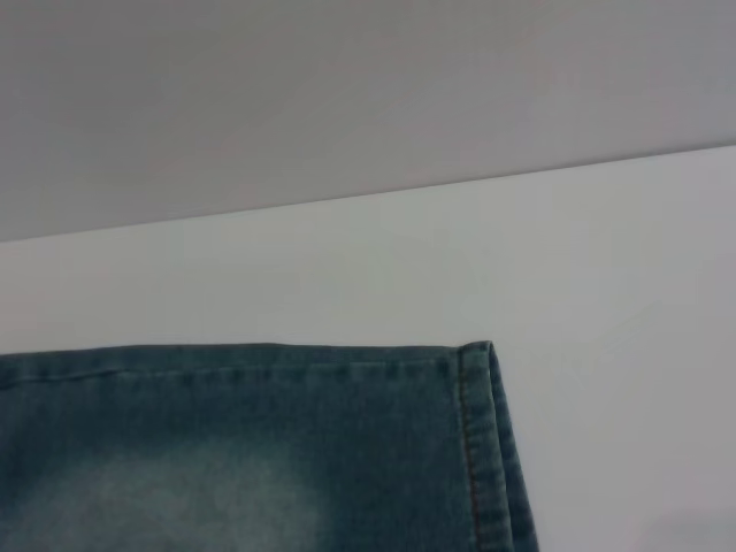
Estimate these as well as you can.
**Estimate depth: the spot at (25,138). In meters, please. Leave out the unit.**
0.427

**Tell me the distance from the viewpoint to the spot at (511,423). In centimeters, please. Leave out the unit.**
33.5

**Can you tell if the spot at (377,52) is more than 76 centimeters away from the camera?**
No

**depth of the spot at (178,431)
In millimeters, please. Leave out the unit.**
360

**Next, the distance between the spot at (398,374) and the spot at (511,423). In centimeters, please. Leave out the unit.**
6.3

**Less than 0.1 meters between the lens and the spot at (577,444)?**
No

